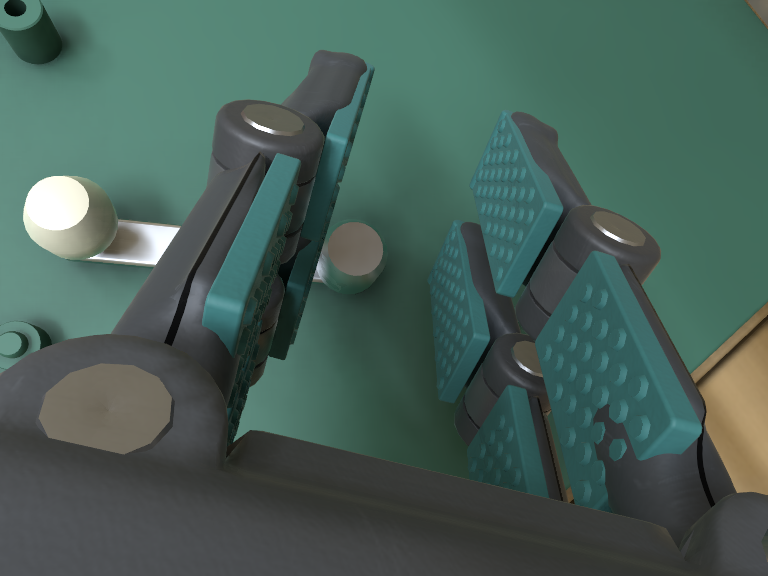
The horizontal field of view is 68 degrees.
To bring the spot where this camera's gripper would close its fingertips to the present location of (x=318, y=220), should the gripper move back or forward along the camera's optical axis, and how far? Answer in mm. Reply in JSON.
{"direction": "back", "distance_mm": 31}

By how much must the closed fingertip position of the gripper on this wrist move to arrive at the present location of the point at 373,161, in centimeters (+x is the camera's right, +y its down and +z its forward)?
(-0.8, -2.7, 6.5)

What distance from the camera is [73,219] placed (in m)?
0.139

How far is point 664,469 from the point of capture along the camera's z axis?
0.060 meters

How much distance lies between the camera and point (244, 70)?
0.191 meters

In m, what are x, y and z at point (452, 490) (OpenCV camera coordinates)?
(0.006, 0.016, 0.047)

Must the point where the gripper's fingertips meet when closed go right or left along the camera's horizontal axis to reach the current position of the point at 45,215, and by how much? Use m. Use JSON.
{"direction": "left", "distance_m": 0.085}

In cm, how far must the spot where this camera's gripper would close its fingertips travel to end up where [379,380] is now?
6.6

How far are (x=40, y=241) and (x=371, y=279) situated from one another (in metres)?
0.085

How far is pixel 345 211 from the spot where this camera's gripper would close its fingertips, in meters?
0.062

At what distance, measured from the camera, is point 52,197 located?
137 mm

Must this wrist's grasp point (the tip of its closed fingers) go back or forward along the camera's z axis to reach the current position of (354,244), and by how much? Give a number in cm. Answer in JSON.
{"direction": "forward", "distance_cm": 3.6}

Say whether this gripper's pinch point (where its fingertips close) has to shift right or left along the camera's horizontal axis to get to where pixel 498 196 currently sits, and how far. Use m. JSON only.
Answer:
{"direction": "right", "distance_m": 0.019}

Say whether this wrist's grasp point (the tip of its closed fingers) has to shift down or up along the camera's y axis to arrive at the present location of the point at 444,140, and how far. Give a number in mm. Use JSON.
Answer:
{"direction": "up", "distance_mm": 36}

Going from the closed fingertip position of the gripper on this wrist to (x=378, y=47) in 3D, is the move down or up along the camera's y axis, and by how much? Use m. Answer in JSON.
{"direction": "up", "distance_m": 0.070}

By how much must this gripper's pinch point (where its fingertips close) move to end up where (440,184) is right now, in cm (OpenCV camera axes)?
(1.5, -2.0, 6.8)

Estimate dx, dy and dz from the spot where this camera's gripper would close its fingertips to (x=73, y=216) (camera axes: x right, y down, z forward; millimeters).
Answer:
(-79, -2, 10)

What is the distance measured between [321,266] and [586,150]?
112 millimetres

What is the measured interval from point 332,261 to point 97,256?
68mm

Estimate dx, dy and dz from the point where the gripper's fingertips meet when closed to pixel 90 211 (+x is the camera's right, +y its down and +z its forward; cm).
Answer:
(-7.7, -0.3, 1.3)
